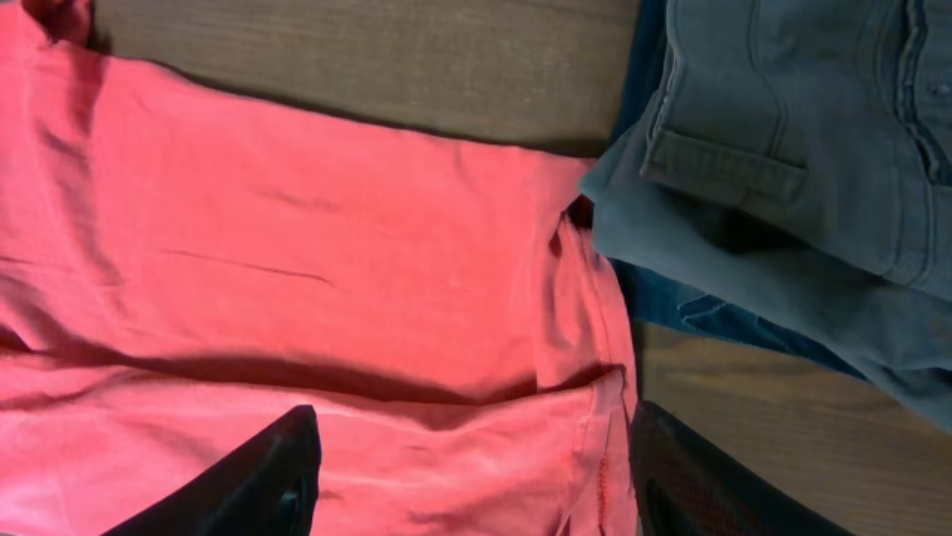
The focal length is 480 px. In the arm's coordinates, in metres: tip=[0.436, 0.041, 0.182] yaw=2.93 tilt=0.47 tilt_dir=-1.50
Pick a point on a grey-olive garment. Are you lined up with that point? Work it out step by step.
Grey-olive garment: at (881, 322)
Where the gripper would land: (519, 331)
Error right in the image ≈ 0.133 m
Error up in the image ≈ 0.017 m
Image right, in the arm's axes = (cos(yaw), sin(yaw)) = (cos(2.93), sin(2.93)) = (-0.978, 0.210)
Image up, in the arm's axes = (-sin(yaw), cos(yaw)) = (-0.210, -0.978)
Move = error right · image right + error up · image up = 0.133 · (-0.978, 0.210) + 0.017 · (-0.210, -0.978) = (-0.134, 0.011) m
Goal = tip + move = (0.436, 0.041) + (-0.134, 0.011) = (0.302, 0.052) m
Length of the move = √((-0.134)² + 0.011²) = 0.134 m
Lined up (within 0.02 m)? 0.134 ≥ 0.02, so no
